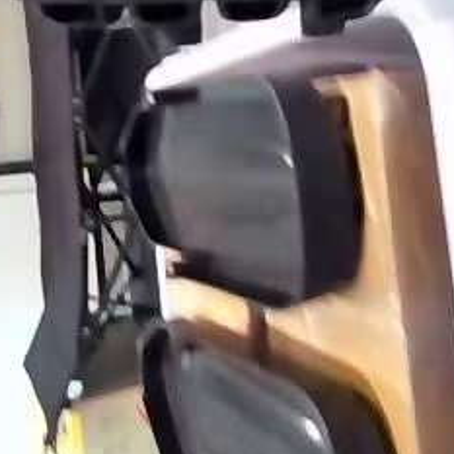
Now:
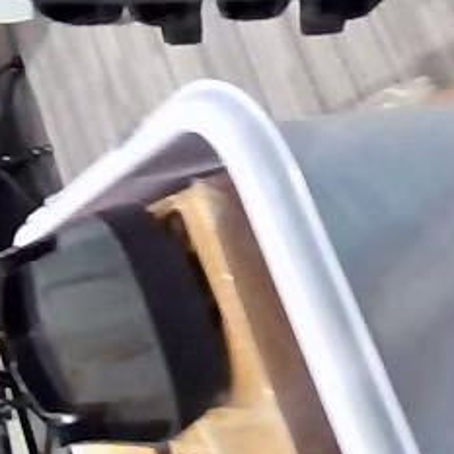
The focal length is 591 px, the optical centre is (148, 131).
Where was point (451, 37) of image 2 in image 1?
out of view
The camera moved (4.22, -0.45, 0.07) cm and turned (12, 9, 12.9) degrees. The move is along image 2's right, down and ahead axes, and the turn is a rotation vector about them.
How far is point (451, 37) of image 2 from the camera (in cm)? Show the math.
Same point in image 1: out of view, so can't triangulate
Depth by eye ≈ 71.8 cm
